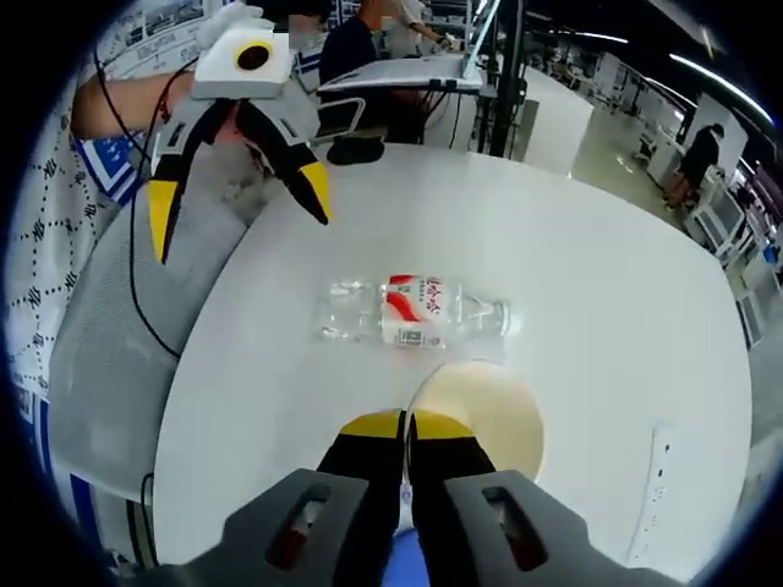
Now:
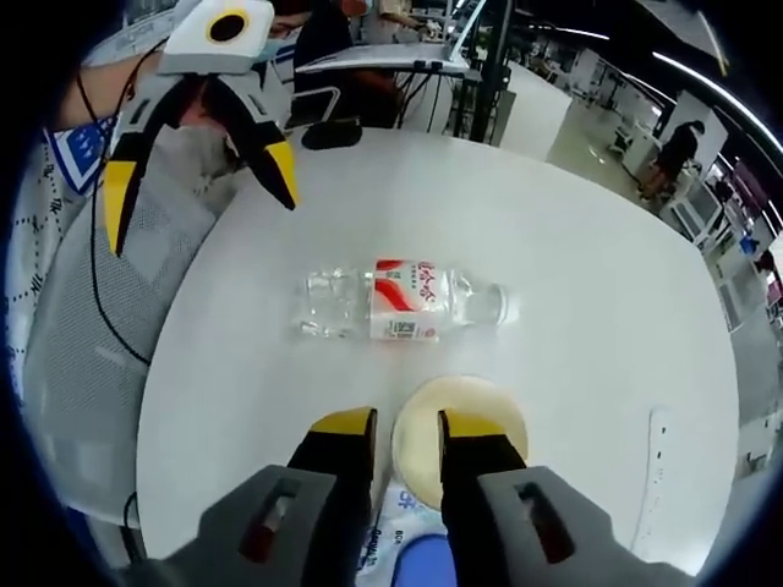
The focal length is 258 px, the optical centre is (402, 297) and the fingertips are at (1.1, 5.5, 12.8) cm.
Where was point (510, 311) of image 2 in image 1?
[513, 323]
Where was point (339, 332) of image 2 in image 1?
[355, 337]
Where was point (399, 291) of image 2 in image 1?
[408, 304]
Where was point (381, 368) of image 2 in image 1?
[392, 371]
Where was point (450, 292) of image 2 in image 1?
[455, 306]
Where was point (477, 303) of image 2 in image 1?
[483, 315]
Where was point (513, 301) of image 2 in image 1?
[515, 314]
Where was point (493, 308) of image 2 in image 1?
[497, 320]
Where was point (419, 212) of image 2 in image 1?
[436, 227]
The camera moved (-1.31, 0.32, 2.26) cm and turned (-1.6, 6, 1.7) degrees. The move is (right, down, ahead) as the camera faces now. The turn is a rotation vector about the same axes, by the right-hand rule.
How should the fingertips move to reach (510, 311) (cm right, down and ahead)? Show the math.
Match in image 1: (513, 323)
Lens distortion: small
Corrected for the turn = (513, 323) rotated by (1.6, -6, -1.7) degrees = (483, 312)
Disparity in x = 483 − 510 = -27 px
Pixels from centre = 483 − 402 = 81 px
Depth = (focal length × move right − pixels from centre × move ahead) / disparity = (258 × (-1.31) − 81 × 2.26) / (-27) = (-337.98 − 183.06) / (-27) = -521.04 / (-27) = 19.3 cm
Right of the camera ≈ 8.6 cm
Down from the camera ≈ 1.1 cm
Offset = (right, down, depth) − fingertips = (8.6, 1.1, 19.3) − (1.1, 5.5, 12.8) = (7.5, -4.4, 6.5) cm
Would closing now pinch that exact spot? no
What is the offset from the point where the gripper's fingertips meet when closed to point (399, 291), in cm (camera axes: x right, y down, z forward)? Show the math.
Match in image 1: (408, 304)
Lens distortion: small
Corrected for the turn = (408, 304) rotated by (1.6, -6, -1.7) degrees = (381, 297)
Disparity in x = 381 − 399 = -18 px
Pixels from centre = 381 − 402 = -21 px
Depth = (focal length × move right − pixels from centre × move ahead) / disparity = (258 × (-1.31) − (-21) × 2.26) / (-18) = (-337.98 − (-47.46)) / (-18) = -290.52 / (-18) = 16.1 cm
Right of the camera = (x − centre x) × depth / focal length = (399 − 402) × 16.1 / 258 = -0.2 cm
Down from the camera = (y − centre y) × depth / focal length = (291 − 297) × 16.1 / 258 = -0.4 cm
Offset = (right, down, depth) − fingertips = (-0.2, -0.4, 16.1) − (1.1, 5.5, 12.8) = (-1.3, -5.9, 3.3) cm
Would closing now pinch that exact spot? no
